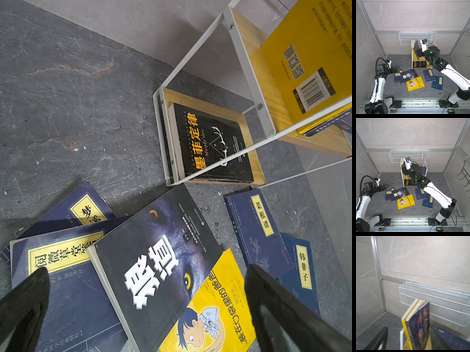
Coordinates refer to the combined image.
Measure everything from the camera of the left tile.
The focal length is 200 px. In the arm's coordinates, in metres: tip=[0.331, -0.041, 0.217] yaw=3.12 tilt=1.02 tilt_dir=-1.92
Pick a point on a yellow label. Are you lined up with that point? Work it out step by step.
Yellow label: pixel (65, 252)
Spot straight below the gripper: (74, 278)
Gap right in the picture ≈ -0.017 m
Gap up in the picture ≈ 0.026 m
Picture right, in the arm's axes = (cos(yaw), sin(yaw)) = (cos(3.12), sin(3.12)) = (-1.000, 0.022)
Picture up, in the arm's axes = (-sin(yaw), cos(yaw)) = (-0.022, -1.000)
Move = gap right × picture right + gap up × picture up = -0.017 × (-1.000, 0.022) + 0.026 × (-0.022, -1.000) = (0.016, -0.026) m
Target = tip + move = (0.331, -0.041) + (0.016, -0.026) = (0.347, -0.067) m
Distance to move = √(0.016² + (-0.026)²) = 0.031 m
Lined up (within 0.02 m)? 0.031 ≥ 0.02, so no
